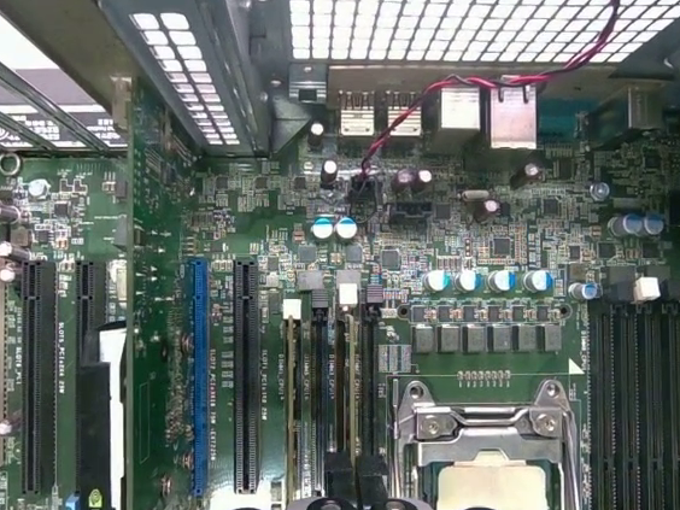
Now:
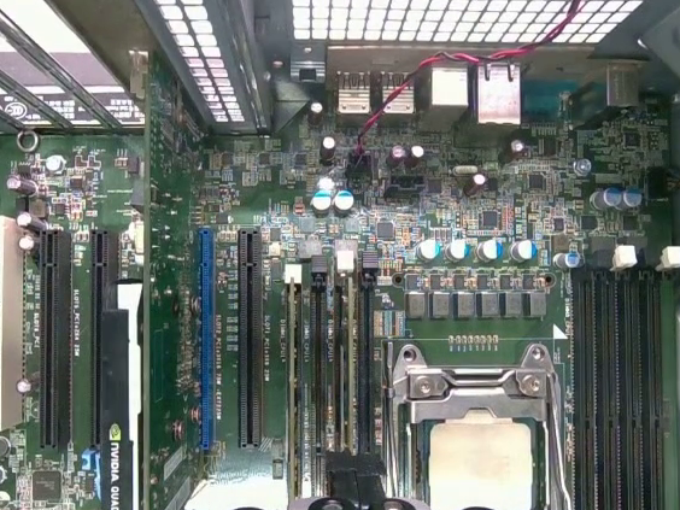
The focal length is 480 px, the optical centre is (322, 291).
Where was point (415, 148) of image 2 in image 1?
[422, 173]
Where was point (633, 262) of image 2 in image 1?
[656, 295]
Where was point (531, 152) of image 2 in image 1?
[545, 175]
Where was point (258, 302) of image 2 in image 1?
[255, 336]
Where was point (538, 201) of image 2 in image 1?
[553, 228]
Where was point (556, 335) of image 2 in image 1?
[572, 370]
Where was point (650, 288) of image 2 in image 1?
[672, 321]
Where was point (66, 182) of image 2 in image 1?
[51, 208]
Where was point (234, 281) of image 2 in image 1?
[229, 314]
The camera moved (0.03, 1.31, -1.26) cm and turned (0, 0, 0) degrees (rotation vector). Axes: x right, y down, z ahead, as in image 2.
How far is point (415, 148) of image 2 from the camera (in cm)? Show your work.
Same point in image 1: (422, 173)
Lens distortion: small
Without the rotation = (422, 173) rotated by (0, 0, 0) degrees = (422, 173)
Parallax in y = 173 - 148 = 25 px
Pixels from centre = 173 - 291 = -118 px
Depth = (focal length * move down - pixels from centre * move ahead) / parallax = (480 * 1.31 - (-118) * (-1.26)) / 25 = (628.8 - 148.68) / 25 = 480.12 / 25 = 19.2 cm
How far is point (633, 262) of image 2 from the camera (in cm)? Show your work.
Same point in image 1: (656, 295)
Lens distortion: small
Without the rotation = (656, 295) rotated by (0, 0, 0) degrees = (656, 295)
Parallax in y = 295 - 262 = 33 px
Pixels from centre = 295 - 291 = 4 px
Depth = (focal length * move down - pixels from centre * move ahead) / parallax = (480 * 1.31 - 4 * (-1.26)) / 33 = (628.8 - (-5.04)) / 33 = 633.84 / 33 = 19.2 cm
